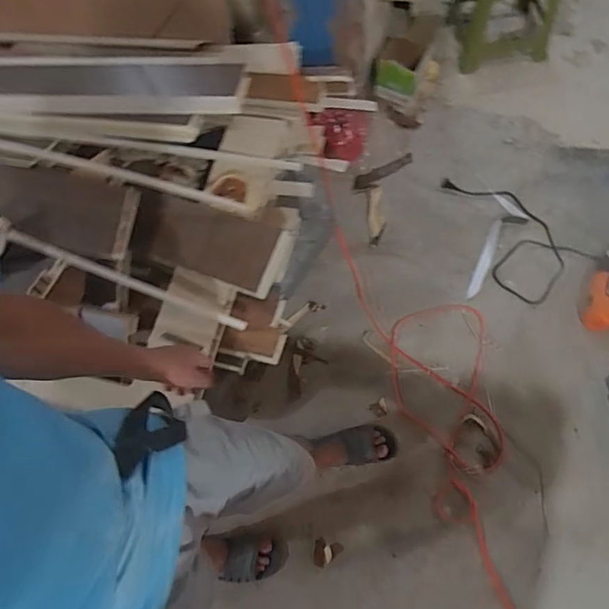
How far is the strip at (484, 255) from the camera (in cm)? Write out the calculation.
Edges: (501, 219), (469, 301)
True size: about 26.8 cm
Size in the image = sqrt((501 - 469)^2 + (301 - 219)^2) = 88 px
Focal length: about 490 px
Depth = focal length * true size / size in the image = 490 * 26.8 / 88 = 149.2 cm
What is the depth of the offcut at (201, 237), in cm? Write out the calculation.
Edges: (134, 224), (288, 258)
True size: about 33.9 cm
Size in the image = sqrt((288 - 134)^2 + (258 - 224)^2) = 158 px
Depth = focal length * true size / size in the image = 490 * 33.9 / 158 = 105.1 cm
